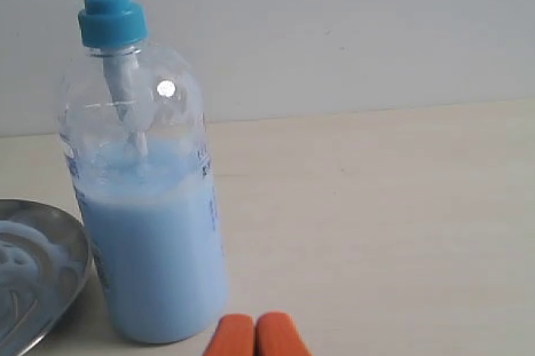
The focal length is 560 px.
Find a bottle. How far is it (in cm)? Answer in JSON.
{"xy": [159, 256], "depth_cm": 34.0}
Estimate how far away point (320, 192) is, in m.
0.526
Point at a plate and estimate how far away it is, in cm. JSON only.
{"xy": [55, 246], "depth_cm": 48.6}
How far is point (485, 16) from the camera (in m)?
0.612
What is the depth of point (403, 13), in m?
0.612
